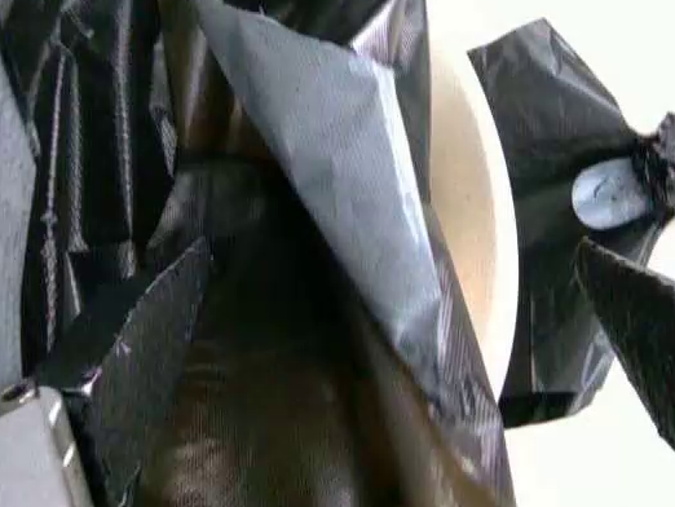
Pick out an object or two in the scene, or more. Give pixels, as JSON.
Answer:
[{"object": "bag", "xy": [310, 149]}]

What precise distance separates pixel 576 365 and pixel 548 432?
0.303 feet

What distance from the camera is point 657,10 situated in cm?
40.5

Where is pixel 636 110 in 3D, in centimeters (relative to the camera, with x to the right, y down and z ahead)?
(30.2, -10.8, 41.0)

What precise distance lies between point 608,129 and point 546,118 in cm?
5.6

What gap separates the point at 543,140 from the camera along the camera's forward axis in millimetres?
407

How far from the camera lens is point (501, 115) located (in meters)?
0.404

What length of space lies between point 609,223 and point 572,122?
0.262ft

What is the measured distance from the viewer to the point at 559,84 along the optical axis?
387 mm

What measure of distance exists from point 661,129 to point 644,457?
0.229 m

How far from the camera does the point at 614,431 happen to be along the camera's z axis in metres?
0.402

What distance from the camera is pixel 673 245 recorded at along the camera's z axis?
15.14 inches

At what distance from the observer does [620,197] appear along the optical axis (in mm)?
384

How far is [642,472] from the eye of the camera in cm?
38.8

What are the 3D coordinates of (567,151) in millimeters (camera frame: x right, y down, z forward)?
(225, -75, 403)
